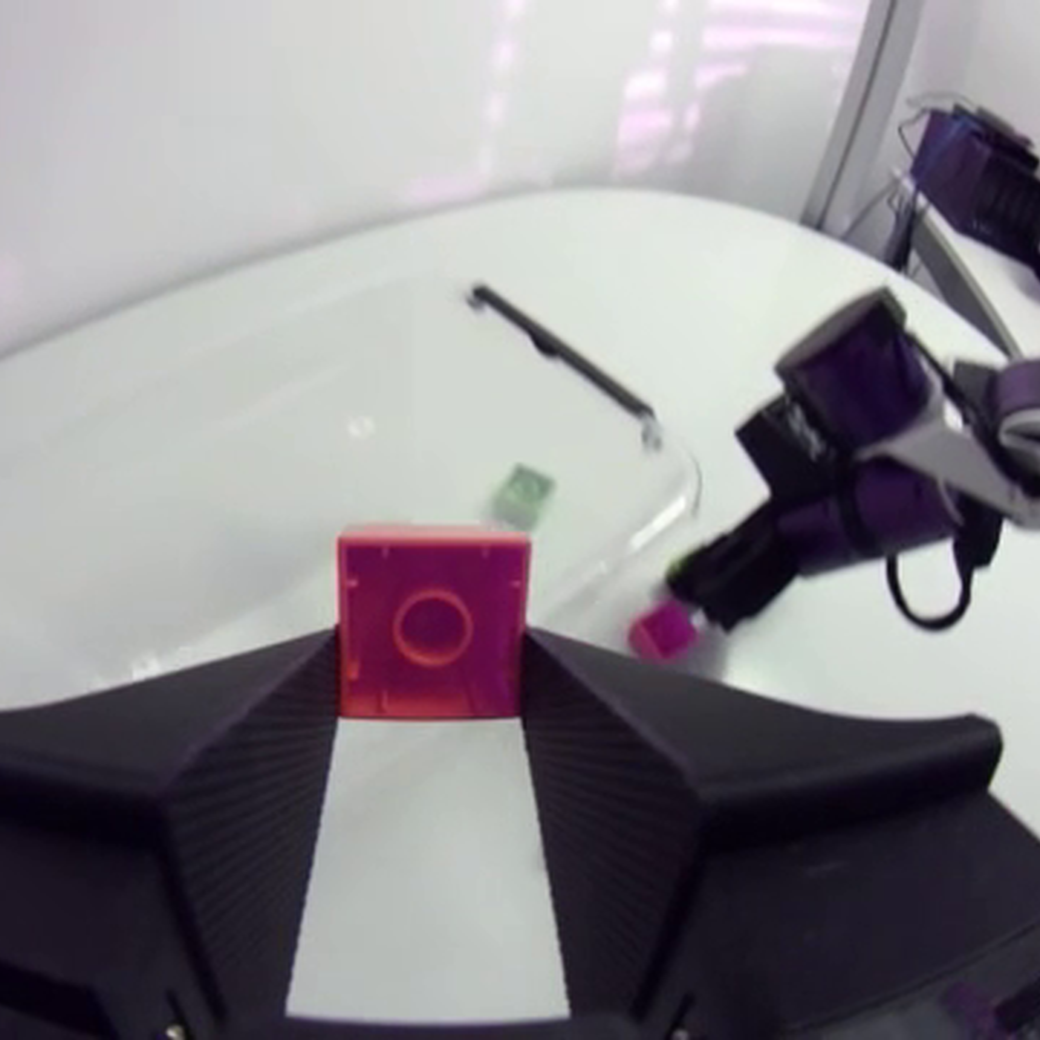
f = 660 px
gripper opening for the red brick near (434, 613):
3.0 centimetres.
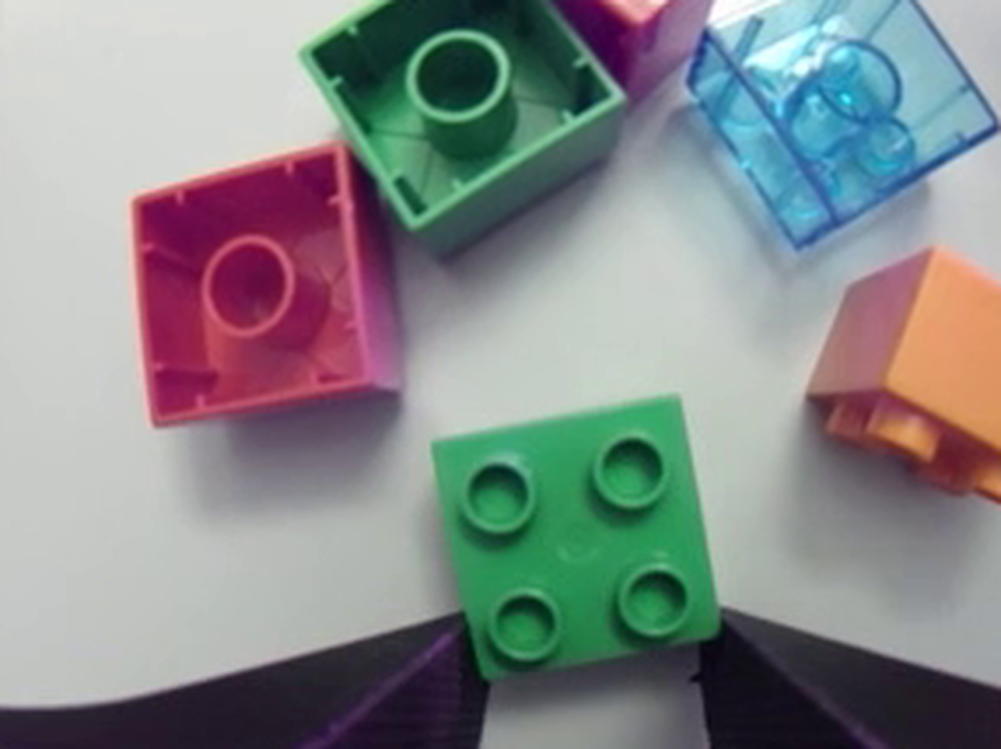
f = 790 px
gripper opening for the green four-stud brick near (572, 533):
3.2 centimetres.
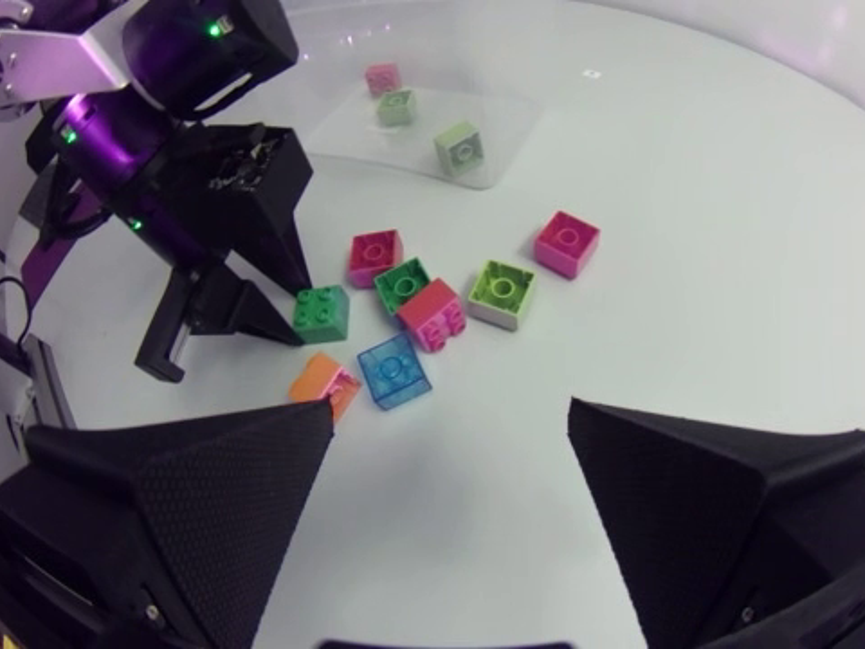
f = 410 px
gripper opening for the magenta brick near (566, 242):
3.5 centimetres.
